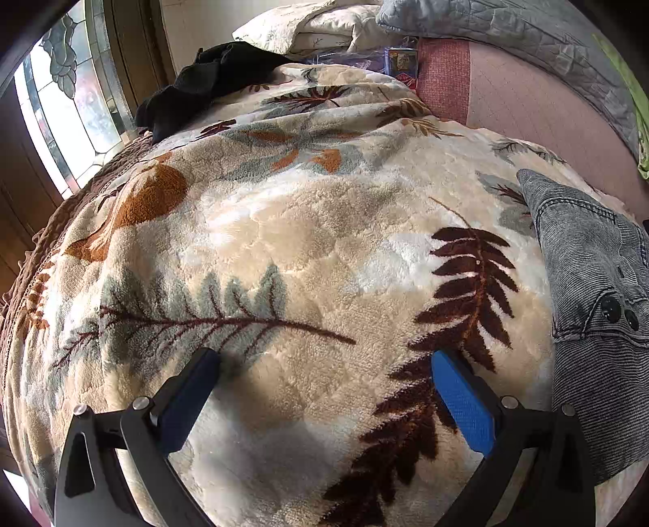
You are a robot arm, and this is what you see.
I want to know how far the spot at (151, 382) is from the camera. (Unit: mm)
94 mm
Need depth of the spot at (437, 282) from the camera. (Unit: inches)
5.0 in
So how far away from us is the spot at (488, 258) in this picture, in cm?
13.4 cm
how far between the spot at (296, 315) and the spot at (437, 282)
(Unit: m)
0.078 m
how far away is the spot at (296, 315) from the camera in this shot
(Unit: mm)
115 mm
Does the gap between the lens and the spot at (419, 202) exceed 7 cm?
yes
